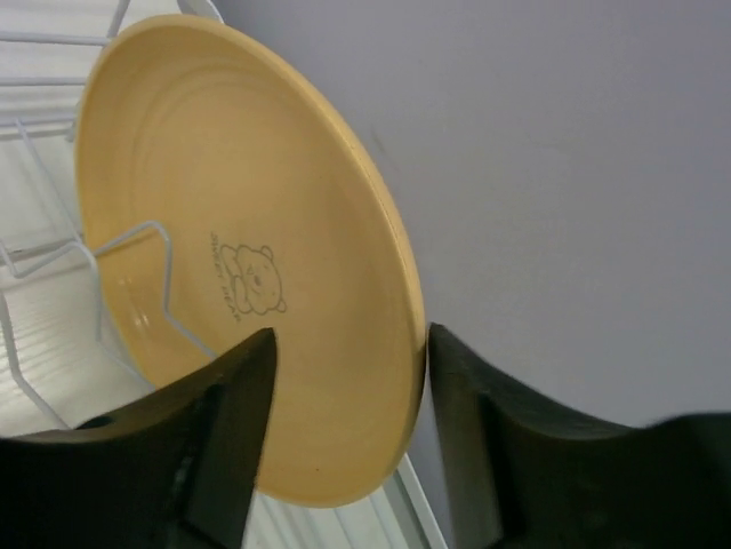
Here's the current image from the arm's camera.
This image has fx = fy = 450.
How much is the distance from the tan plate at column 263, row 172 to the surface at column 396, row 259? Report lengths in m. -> 0.071 metres
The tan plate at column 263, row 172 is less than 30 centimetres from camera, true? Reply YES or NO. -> YES
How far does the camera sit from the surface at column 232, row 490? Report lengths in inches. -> 4.0 inches
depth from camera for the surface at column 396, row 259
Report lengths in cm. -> 12.7 centimetres
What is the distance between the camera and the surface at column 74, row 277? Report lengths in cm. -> 24.6 centimetres
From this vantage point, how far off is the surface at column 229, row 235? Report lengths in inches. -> 7.6 inches
